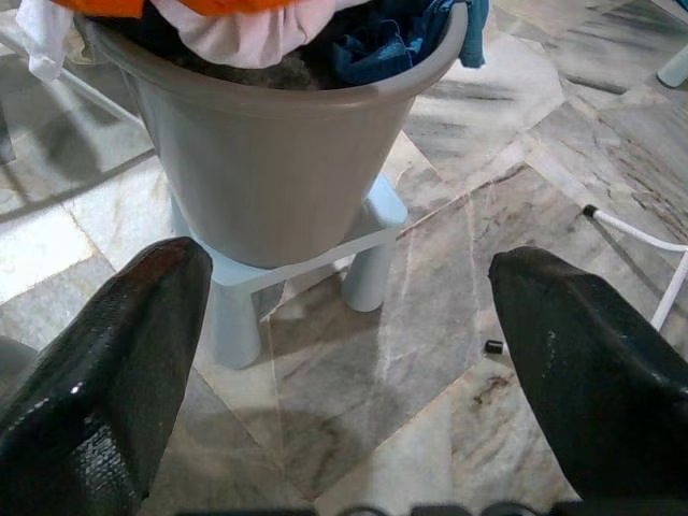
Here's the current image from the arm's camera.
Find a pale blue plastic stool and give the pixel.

x=321, y=258

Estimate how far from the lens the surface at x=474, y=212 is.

Roughly 106.2 cm.

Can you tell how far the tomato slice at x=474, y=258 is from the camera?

I don't see any tomato slice in this image.

